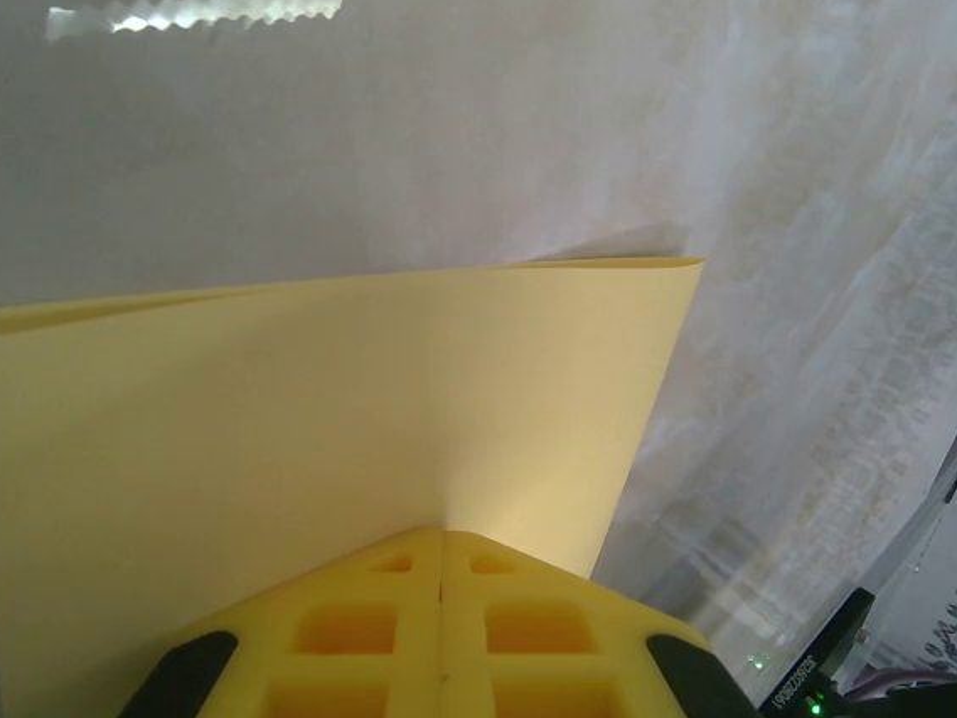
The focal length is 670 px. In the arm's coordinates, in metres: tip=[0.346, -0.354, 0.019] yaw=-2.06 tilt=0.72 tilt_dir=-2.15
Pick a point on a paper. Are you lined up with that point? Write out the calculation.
Paper: pixel (182, 450)
Spot straight below the gripper: (441, 564)
Offset right in the picture ≈ -0.030 m
Offset up in the picture ≈ 0.037 m
Picture right, in the arm's axes = (cos(yaw), sin(yaw)) = (cos(-2.06), sin(-2.06)) = (-0.470, -0.883)
Picture up, in the arm's axes = (-sin(yaw), cos(yaw)) = (0.883, -0.470)
Move = offset right * picture right + offset up * picture up = -0.030 * (-0.470, -0.883) + 0.037 * (0.883, -0.470) = (0.047, 0.009) m
Goal = tip + move = (0.346, -0.354) + (0.047, 0.009) = (0.393, -0.345) m
Distance to move = sqrt(0.047^2 + 0.009^2) = 0.048 m
Lined up (within 0.02 m)? 0.048 >= 0.02, so no
